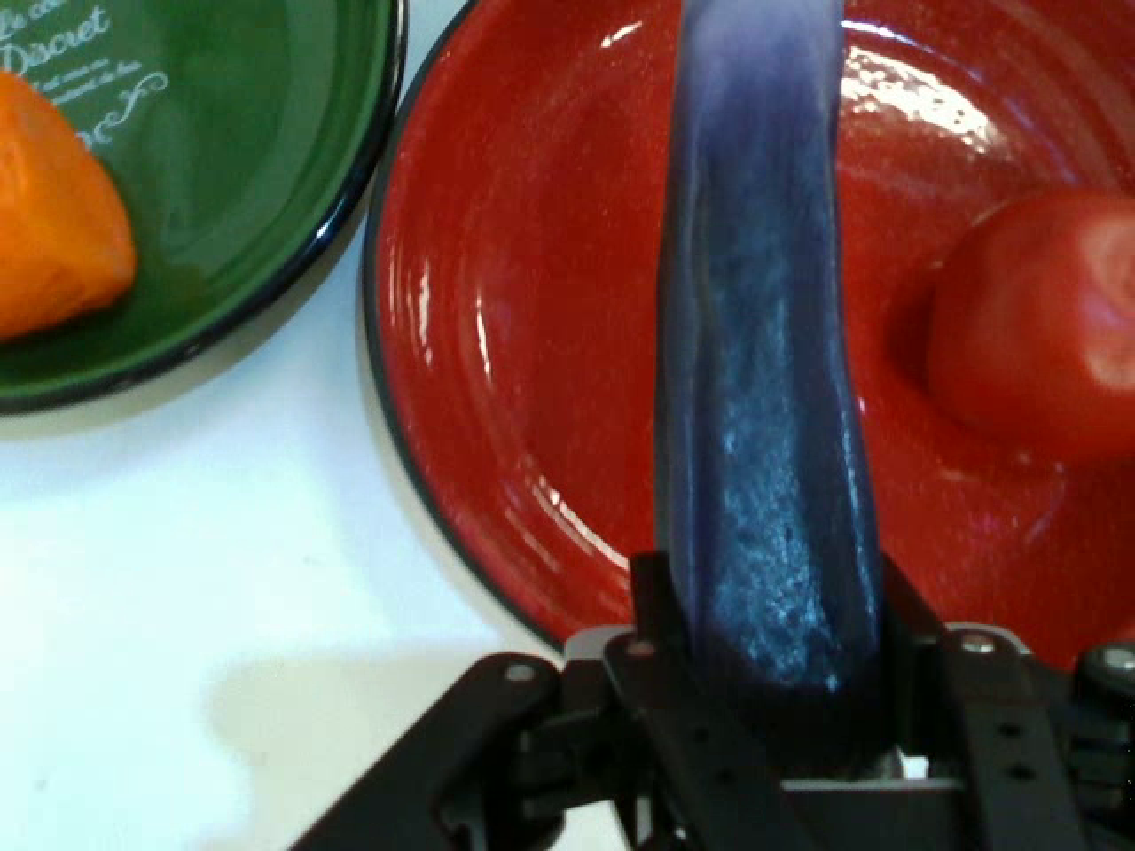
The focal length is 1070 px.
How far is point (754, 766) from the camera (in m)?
0.104
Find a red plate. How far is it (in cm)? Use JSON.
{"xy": [516, 353], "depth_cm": 30.7}
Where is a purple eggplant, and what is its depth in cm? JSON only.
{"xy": [763, 390], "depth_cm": 15.9}
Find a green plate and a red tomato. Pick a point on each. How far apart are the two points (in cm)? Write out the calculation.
Green plate: at (229, 194), depth ≈ 30.9 cm
Red tomato: at (1047, 335), depth ≈ 25.5 cm
Difference across the image ≈ 21.5 cm
Depth difference = 30.9 - 25.5 = 5.4 cm
Distance = √(difference across the image² + depth difference²) = √(21.5² + 5.4²) = 22.2 cm
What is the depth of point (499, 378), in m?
0.304
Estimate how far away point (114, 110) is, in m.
0.318
